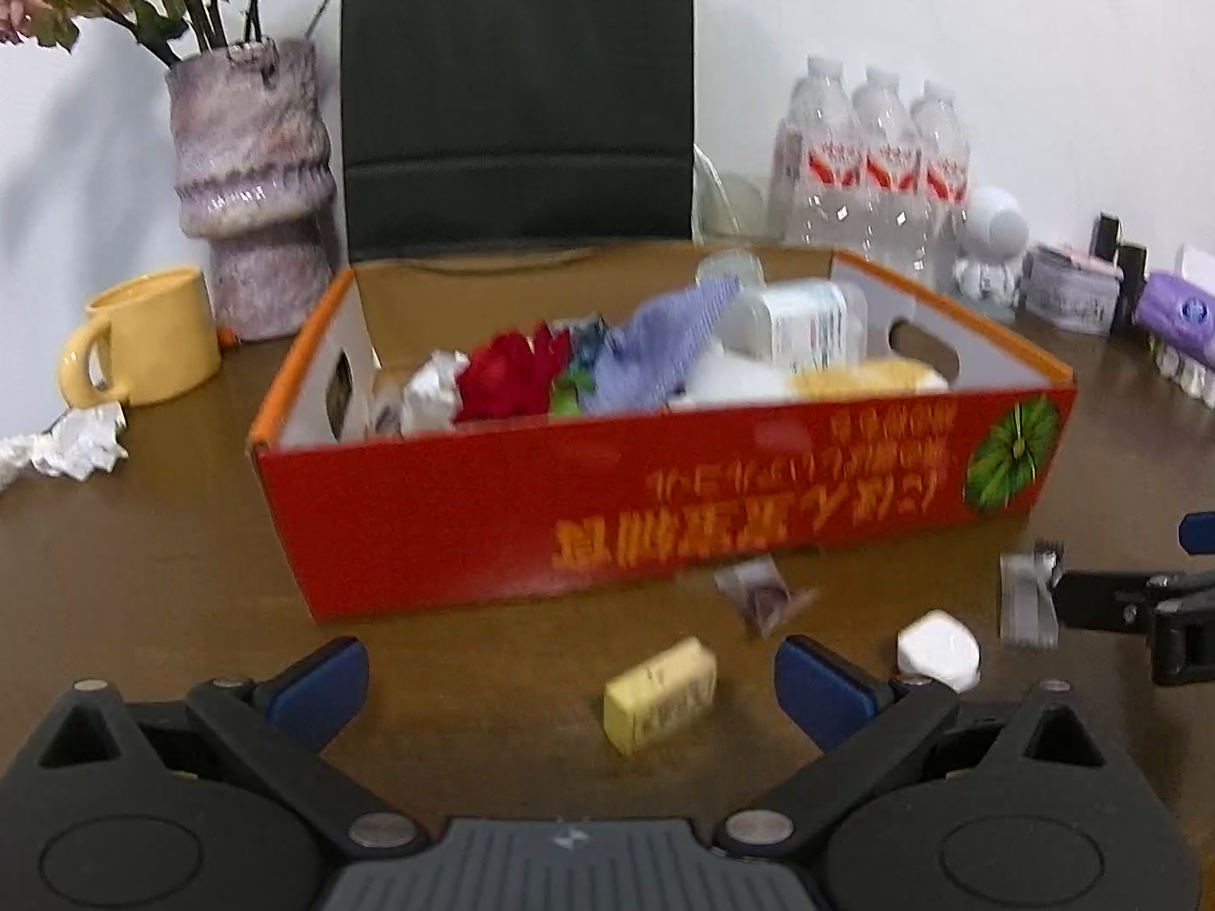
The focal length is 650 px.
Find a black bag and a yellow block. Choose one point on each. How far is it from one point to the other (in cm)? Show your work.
Black bag: pixel (516, 67), depth ≈ 37.7 cm
Yellow block: pixel (669, 689), depth ≈ 16.2 cm
Gap in the image plane ≈ 34.8 cm
Depth gap = 37.7 - 16.2 = 21.5 cm
Total distance = √(gap in the image plane² + depth gap²) = √(34.8² + 21.5²) = 40.9 cm
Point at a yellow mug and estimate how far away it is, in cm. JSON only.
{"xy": [152, 335], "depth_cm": 35.5}
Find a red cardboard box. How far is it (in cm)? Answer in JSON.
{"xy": [521, 507], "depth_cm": 19.4}
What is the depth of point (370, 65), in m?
0.364
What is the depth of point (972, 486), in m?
0.232
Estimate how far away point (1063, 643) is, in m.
0.185
